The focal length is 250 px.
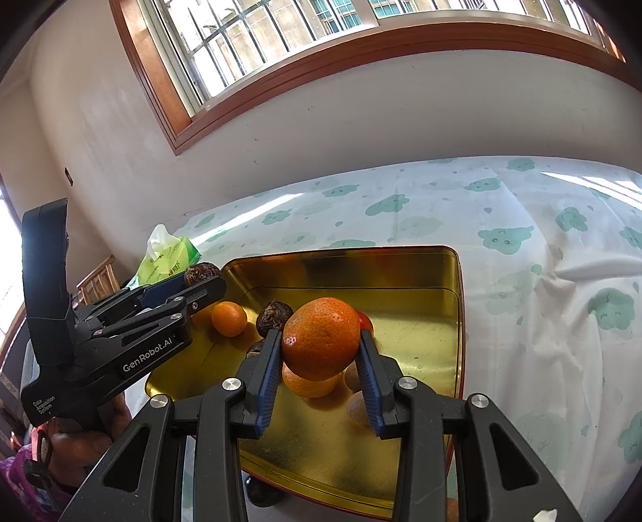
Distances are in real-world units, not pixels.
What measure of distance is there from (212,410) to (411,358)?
145 mm

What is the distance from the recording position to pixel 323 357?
100mm

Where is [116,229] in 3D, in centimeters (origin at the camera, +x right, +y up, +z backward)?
(-160.9, 27.4, -145.2)

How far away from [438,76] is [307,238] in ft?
1.456

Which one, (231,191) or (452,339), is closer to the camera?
(452,339)

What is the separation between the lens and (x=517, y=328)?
0.452 feet

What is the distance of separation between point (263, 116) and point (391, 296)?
600mm

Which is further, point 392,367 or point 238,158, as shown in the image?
point 238,158

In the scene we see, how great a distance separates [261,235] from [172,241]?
168mm

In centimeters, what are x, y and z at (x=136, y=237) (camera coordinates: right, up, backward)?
(-127.8, 17.8, -137.1)

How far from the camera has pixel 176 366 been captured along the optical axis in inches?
7.69

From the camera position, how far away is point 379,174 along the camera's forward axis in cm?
43.3

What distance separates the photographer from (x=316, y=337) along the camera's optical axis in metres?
0.101

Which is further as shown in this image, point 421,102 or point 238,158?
point 238,158

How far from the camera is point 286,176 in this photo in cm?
68.8

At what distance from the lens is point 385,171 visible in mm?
437

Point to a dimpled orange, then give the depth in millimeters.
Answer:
(321,339), 100 millimeters

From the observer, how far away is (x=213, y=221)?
0.579 m
